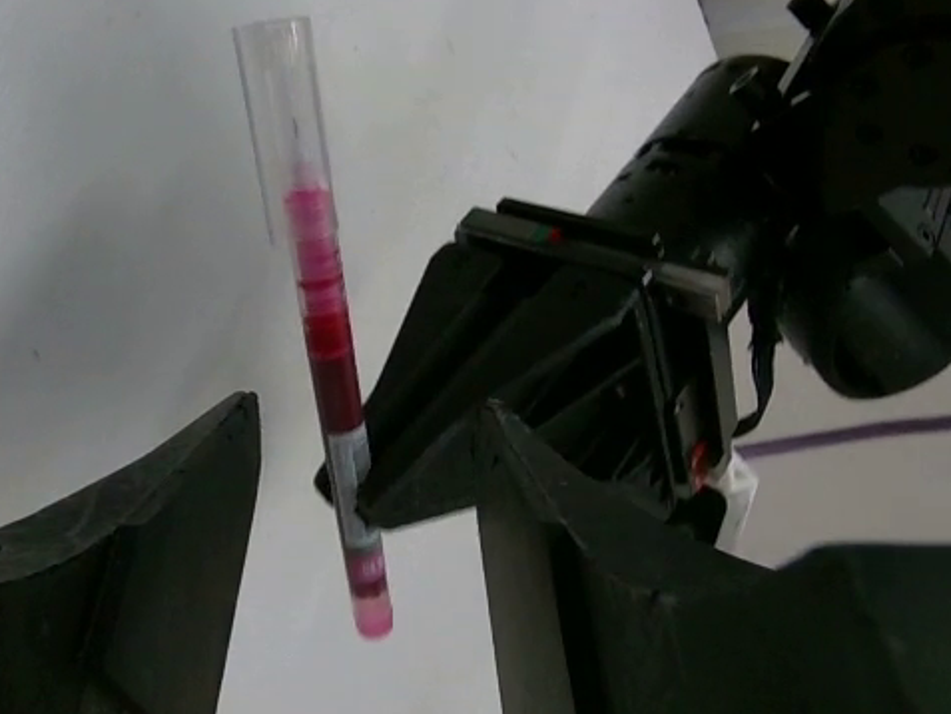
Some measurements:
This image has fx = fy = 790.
**Question:** what sideways move puts the gripper in line with the pink pen at <278, 48>? Answer in cm. Format: JSON Use signs: + is left.
**Answer:** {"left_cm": 1.6}

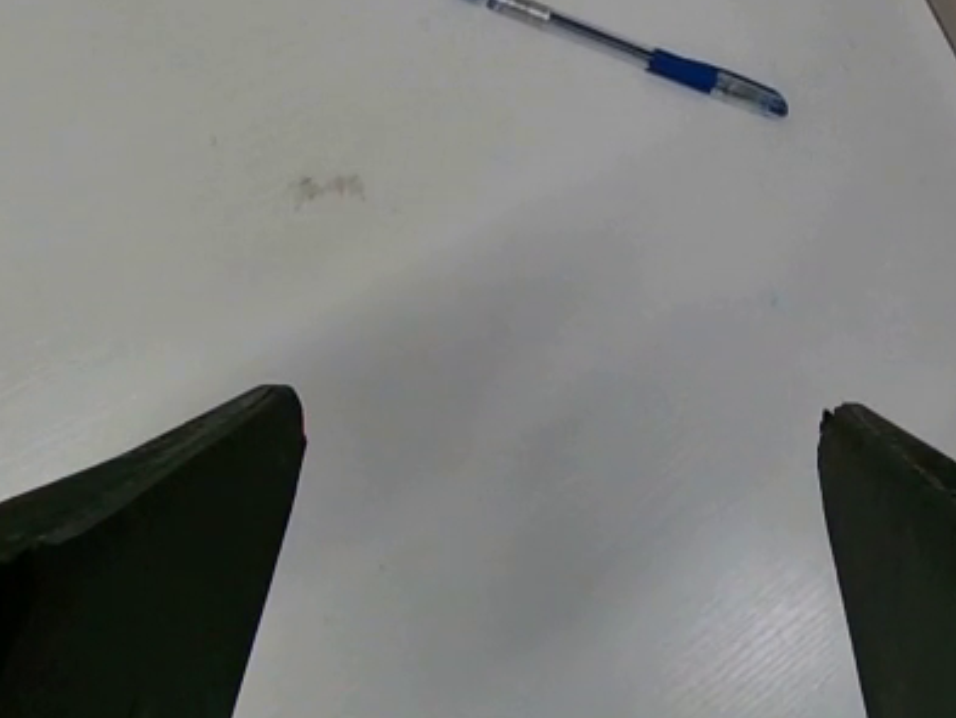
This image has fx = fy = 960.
**Question:** what sideways move puts the gripper in line with the blue pen at <687, 71>? Answer in cm. Format: JSON Count left as positive.
**Answer:** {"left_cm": -4.4}

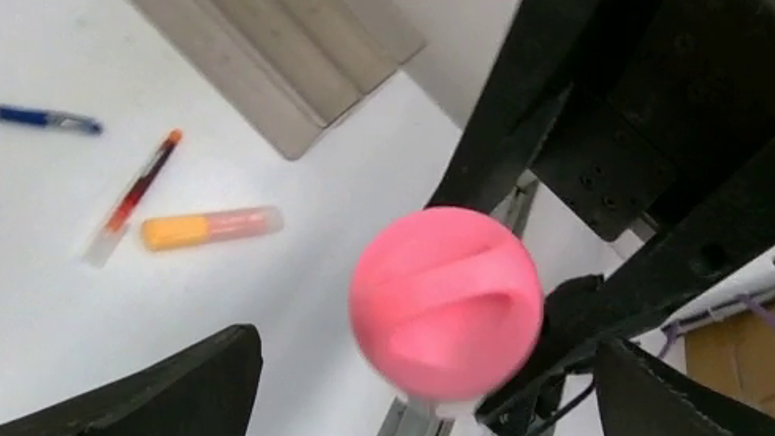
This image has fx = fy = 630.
**Question:** what sideways move puts the gripper in line with the red pen at <111, 232>? Answer in cm. Format: JSON Use signs: + is left.
**Answer:** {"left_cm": 24.1}

